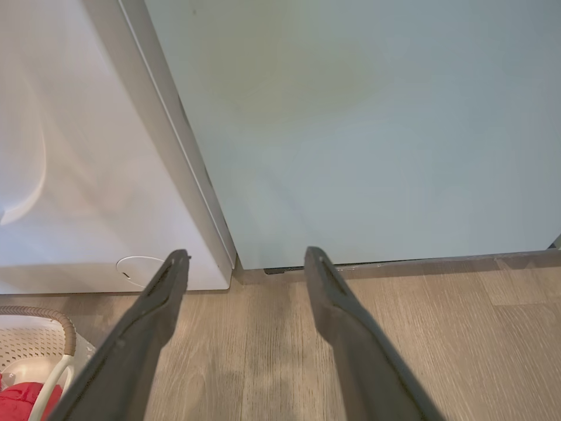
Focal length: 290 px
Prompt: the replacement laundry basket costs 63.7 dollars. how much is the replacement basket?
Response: 63.7 dollars

Prompt: Is point column 404, row 302 at a shallower depth than point column 443, row 126?
Response: no

Prompt: Along the viewing direction, how far away is the washing machine @ column 46, row 176?
Response: 27.4 centimeters

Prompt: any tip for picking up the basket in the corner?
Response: grip it by the rim or handle and keep it level so nothing falls out.

Prompt: Please compare point column 317, row 376 and point column 498, row 72 and say which is nearer to the camera.
Response: point column 498, row 72

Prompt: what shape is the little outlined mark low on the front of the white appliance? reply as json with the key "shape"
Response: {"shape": "oval"}

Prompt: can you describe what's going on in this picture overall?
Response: a dark two-fingered gripper is pointing out over a wood-look floor, with nothing between its fingers. there's a white appliance on the left, a big plain pale blue-green panel at the back, and a light-coloured basket with something red in it at the bottom left.

